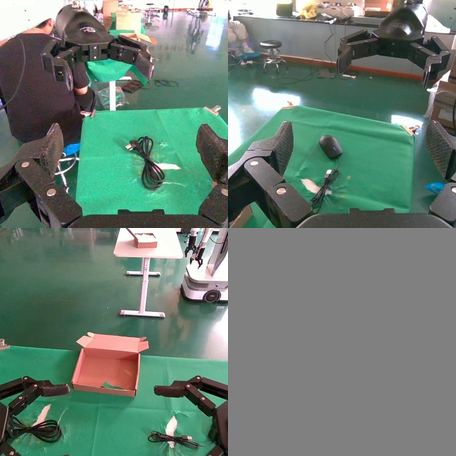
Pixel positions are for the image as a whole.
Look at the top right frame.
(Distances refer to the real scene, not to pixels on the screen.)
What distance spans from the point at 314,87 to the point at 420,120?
55.11 inches

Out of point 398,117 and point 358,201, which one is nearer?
point 358,201

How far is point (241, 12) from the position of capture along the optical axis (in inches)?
133.52

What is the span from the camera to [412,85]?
9.606 ft

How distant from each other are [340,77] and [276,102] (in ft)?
3.416

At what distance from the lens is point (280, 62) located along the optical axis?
3.434 meters

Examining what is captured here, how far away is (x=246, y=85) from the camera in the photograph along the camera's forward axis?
2714mm

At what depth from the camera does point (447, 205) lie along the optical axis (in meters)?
0.076

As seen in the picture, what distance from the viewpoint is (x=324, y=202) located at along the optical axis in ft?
1.815

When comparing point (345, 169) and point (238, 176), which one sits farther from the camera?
point (345, 169)

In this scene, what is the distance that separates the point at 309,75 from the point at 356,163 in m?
2.555

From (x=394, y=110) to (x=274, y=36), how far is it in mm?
2349

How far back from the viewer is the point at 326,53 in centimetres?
330.2

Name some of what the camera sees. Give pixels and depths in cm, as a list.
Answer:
- black mouse (330, 146): 69.7 cm

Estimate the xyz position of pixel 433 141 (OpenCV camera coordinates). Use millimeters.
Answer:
(63, 19, 141)

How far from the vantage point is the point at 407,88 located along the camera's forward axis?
2.844 m

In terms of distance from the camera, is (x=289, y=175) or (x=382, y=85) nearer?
(x=289, y=175)

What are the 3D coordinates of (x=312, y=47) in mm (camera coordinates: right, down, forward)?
(-473, -1066, 3322)
